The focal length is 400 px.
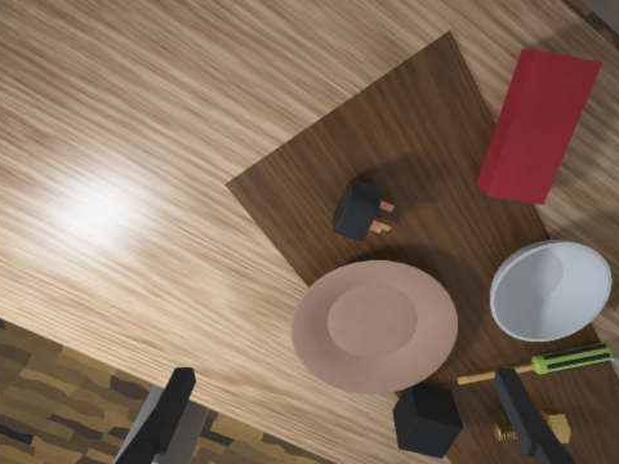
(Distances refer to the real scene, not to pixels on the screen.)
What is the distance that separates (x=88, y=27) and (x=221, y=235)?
0.620 ft

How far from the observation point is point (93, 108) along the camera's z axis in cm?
33.9

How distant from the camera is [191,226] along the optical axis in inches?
14.93

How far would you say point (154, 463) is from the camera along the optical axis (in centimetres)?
49.5

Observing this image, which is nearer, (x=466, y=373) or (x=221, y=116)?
(x=221, y=116)

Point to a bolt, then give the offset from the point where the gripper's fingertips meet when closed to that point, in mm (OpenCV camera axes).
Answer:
(550, 416), offset (257, 157, 297)

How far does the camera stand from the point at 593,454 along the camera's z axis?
1.579 feet

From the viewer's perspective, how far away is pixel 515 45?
11.75 inches

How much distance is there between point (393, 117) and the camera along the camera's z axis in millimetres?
325

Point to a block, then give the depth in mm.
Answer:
[537, 124], 295 mm

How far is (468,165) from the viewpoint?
0.338 m

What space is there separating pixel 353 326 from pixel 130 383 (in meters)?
1.246

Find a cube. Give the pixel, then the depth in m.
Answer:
(426, 420), 0.399 m

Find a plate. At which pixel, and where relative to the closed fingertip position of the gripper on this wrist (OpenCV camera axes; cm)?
(374, 328), offset (5.5, 4.9, 27.3)

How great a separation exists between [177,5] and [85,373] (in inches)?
55.42

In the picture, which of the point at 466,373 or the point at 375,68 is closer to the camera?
the point at 375,68

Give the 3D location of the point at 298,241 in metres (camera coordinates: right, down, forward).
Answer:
(-0.009, 0.009, 0.378)

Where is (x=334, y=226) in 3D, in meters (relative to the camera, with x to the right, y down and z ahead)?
(0.021, -0.005, 0.332)

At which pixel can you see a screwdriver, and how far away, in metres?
(553, 361), 0.402 metres

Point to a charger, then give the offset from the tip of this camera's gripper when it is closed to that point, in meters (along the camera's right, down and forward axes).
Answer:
[359,212], offset (0.028, -0.065, 0.179)

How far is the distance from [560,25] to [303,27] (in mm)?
192

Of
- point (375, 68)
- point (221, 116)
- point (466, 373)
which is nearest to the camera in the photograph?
point (375, 68)

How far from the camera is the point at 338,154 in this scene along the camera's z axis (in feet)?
1.119
